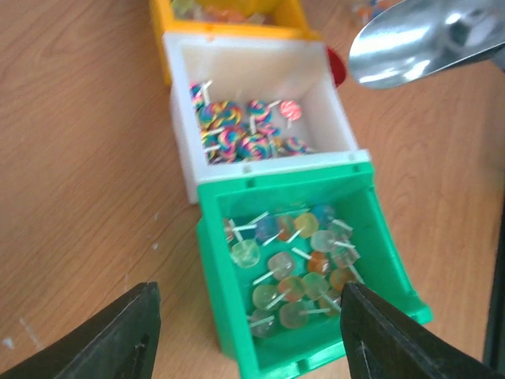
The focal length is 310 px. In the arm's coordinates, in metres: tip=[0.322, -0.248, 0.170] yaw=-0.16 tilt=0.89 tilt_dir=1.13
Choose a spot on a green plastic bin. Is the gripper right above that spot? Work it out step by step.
Green plastic bin: pixel (295, 351)
Spot straight below the gripper: (185, 315)
Offset right in the image ≈ 0.058 m
Offset up in the image ≈ -0.021 m
Image right, in the arm's axes = (cos(yaw), sin(yaw)) = (cos(-0.16), sin(-0.16)) = (0.987, -0.159)
Image up, in the arm's axes = (-sin(yaw), cos(yaw)) = (0.159, 0.987)
Move = offset right × image right + offset up × image up = 0.058 × (0.987, -0.159) + (-0.021) × (0.159, 0.987) = (0.054, -0.030) m
Goal = tip + move = (0.322, -0.248) + (0.054, -0.030) = (0.376, -0.278) m
Length of the move = √(0.054² + (-0.030)²) = 0.062 m
Lined up (within 0.02 m)? 0.062 ≥ 0.02, so no
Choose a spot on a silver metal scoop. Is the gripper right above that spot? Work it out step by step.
Silver metal scoop: pixel (420, 39)
Spot straight below the gripper: (185, 315)
Offset right in the image ≈ 0.131 m
Offset up in the image ≈ 0.179 m
Image right, in the arm's axes = (cos(yaw), sin(yaw)) = (cos(-0.16), sin(-0.16)) = (0.987, -0.159)
Image up, in the arm's axes = (-sin(yaw), cos(yaw)) = (0.159, 0.987)
Move = offset right × image right + offset up × image up = 0.131 × (0.987, -0.159) + 0.179 × (0.159, 0.987) = (0.158, 0.156) m
Goal = tip + move = (0.322, -0.248) + (0.158, 0.156) = (0.480, -0.092) m
Length of the move = √(0.158² + 0.156²) = 0.222 m
Lined up (within 0.02 m)? 0.222 ≥ 0.02, so no
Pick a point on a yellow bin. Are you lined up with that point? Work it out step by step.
Yellow bin: pixel (292, 12)
Spot straight below the gripper: (185, 315)
Offset right in the image ≈ 0.086 m
Offset up in the image ≈ 0.314 m
Image right, in the arm's axes = (cos(yaw), sin(yaw)) = (cos(-0.16), sin(-0.16)) = (0.987, -0.159)
Image up, in the arm's axes = (-sin(yaw), cos(yaw)) = (0.159, 0.987)
Move = offset right × image right + offset up × image up = 0.086 × (0.987, -0.159) + 0.314 × (0.159, 0.987) = (0.135, 0.296) m
Goal = tip + move = (0.322, -0.248) + (0.135, 0.296) = (0.457, 0.048) m
Length of the move = √(0.135² + 0.296²) = 0.325 m
Lined up (within 0.02 m)? 0.325 ≥ 0.02, so no
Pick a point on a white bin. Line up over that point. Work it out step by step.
White bin: pixel (248, 69)
Spot straight below the gripper: (185, 315)
Offset right in the image ≈ 0.031 m
Offset up in the image ≈ 0.202 m
Image right, in the arm's axes = (cos(yaw), sin(yaw)) = (cos(-0.16), sin(-0.16)) = (0.987, -0.159)
Image up, in the arm's axes = (-sin(yaw), cos(yaw)) = (0.159, 0.987)
Move = offset right × image right + offset up × image up = 0.031 × (0.987, -0.159) + 0.202 × (0.159, 0.987) = (0.063, 0.194) m
Goal = tip + move = (0.322, -0.248) + (0.063, 0.194) = (0.385, -0.054) m
Length of the move = √(0.063² + 0.194²) = 0.204 m
Already lined up (within 0.02 m)? 0.204 ≥ 0.02, so no
